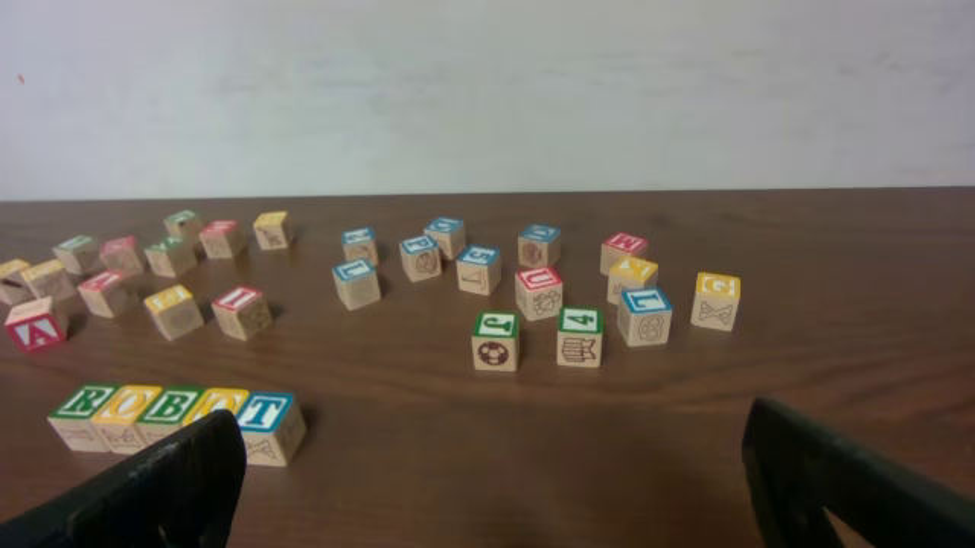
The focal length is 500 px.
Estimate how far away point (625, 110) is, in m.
0.564
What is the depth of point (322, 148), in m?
0.627
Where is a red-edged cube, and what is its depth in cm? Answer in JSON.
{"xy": [35, 320], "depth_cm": 39.9}
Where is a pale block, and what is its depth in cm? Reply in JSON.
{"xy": [537, 282], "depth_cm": 38.9}
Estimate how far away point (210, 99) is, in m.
0.610
